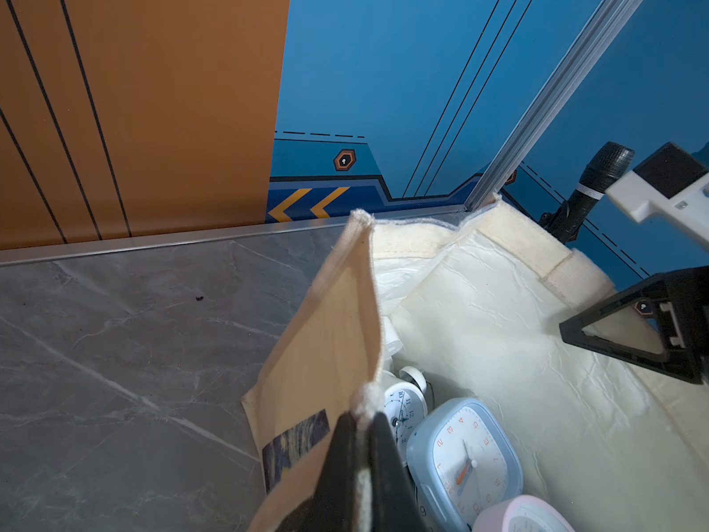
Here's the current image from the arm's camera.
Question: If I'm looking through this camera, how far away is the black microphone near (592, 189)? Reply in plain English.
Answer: The black microphone near (592, 189) is at a depth of 0.476 m.

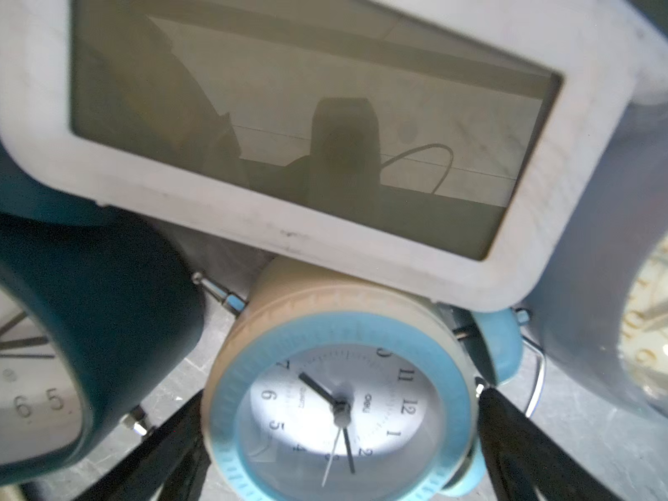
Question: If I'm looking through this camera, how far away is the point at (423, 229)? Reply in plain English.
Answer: The point at (423, 229) is at a depth of 0.073 m.

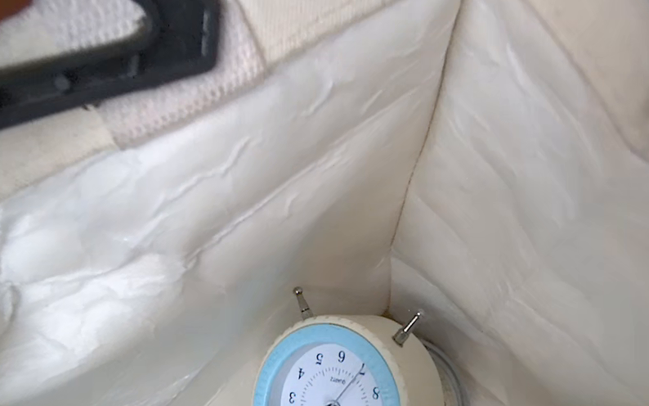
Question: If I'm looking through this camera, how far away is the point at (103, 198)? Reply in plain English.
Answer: The point at (103, 198) is at a depth of 0.131 m.

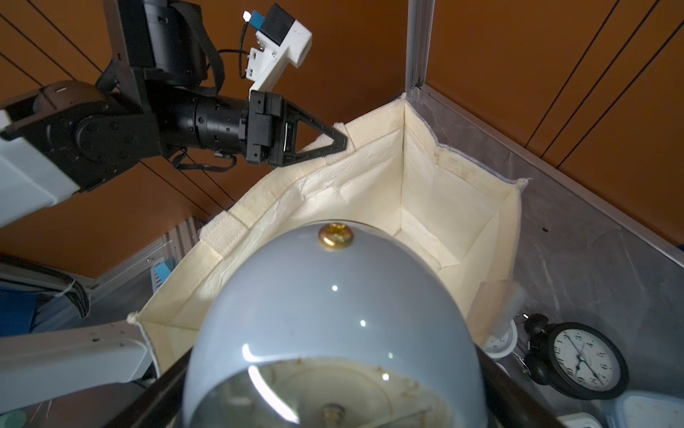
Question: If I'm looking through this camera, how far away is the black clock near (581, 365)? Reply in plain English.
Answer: The black clock near (581, 365) is at a depth of 0.316 m.

